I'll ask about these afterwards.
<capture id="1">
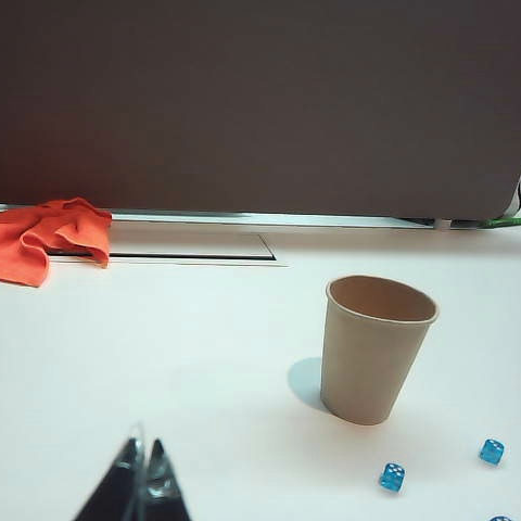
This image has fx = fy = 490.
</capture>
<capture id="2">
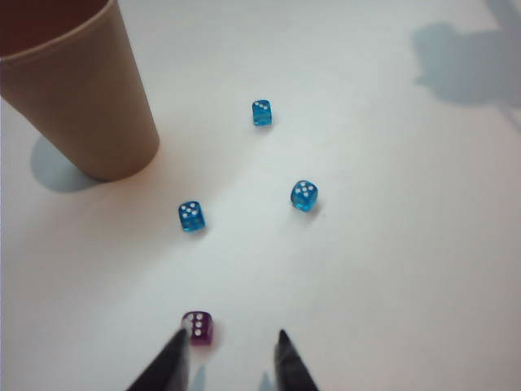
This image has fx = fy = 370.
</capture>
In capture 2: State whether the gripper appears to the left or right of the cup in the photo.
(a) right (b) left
a
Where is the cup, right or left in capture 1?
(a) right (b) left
a
